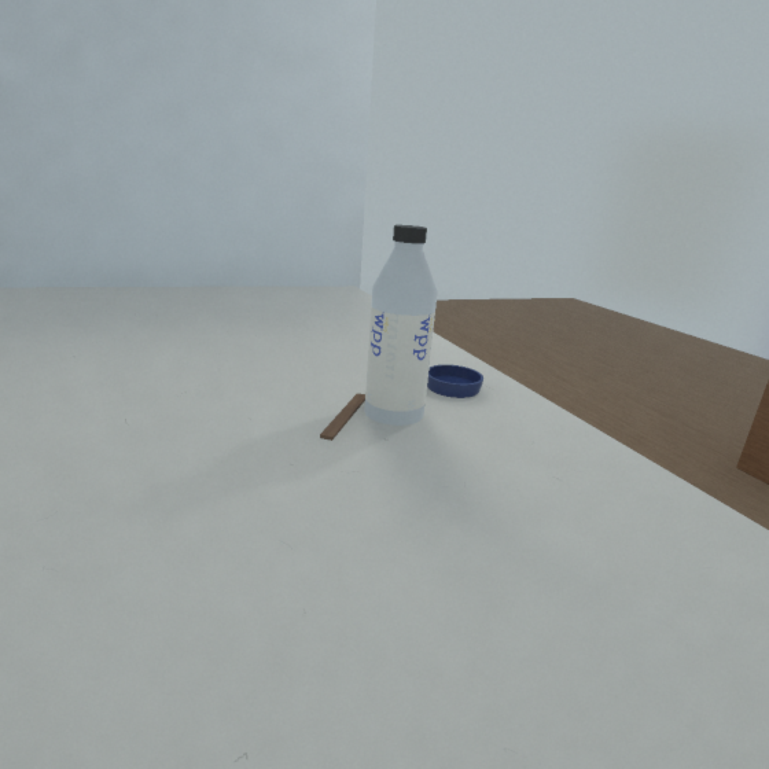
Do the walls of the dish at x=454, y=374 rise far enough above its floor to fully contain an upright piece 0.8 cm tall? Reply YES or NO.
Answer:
YES.
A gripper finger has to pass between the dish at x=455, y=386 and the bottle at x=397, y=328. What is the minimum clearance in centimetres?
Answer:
4.4 cm.
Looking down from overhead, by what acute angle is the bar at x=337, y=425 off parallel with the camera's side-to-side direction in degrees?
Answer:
75°.
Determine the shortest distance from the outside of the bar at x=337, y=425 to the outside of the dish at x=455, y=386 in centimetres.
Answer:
7.7 cm.
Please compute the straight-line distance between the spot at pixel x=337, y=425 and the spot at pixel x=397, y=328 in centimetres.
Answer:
10.6 cm.
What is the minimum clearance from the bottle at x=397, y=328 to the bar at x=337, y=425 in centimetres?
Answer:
0.6 cm.
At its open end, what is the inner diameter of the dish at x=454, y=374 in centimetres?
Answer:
6.1 cm.
